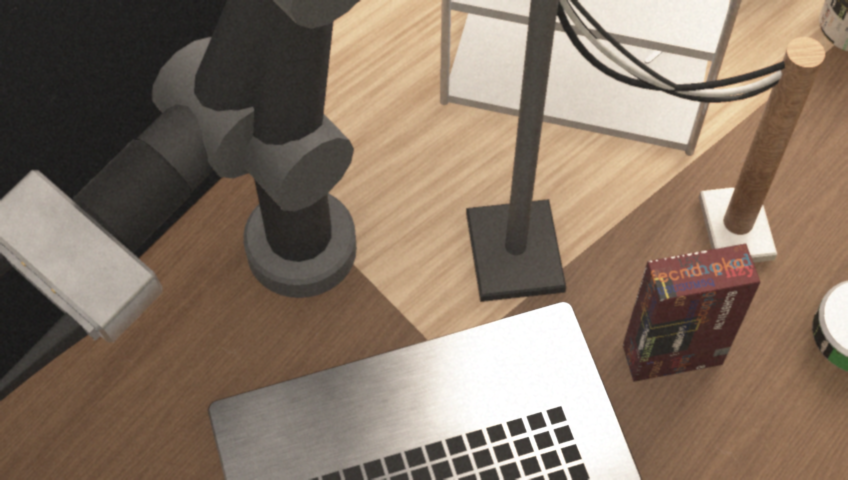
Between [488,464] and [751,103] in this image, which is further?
[751,103]

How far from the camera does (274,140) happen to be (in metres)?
1.13

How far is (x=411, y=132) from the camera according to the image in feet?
4.63

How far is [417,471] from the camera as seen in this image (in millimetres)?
1222

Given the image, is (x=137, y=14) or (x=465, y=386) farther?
(x=137, y=14)

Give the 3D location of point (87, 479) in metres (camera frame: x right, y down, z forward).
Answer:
(-0.299, 0.213, 1.232)

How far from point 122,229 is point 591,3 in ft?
1.58

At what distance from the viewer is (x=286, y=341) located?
1297 mm

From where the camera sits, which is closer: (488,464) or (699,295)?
(699,295)

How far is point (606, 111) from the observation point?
140.7 centimetres

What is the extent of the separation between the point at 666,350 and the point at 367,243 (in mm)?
310

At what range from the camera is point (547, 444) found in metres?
1.23

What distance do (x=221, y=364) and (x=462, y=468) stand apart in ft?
0.81

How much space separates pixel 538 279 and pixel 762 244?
220 mm

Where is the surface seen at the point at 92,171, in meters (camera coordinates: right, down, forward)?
(-0.421, -0.087, 1.762)

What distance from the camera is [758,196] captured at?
4.172ft

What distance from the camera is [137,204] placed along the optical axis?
1106 mm
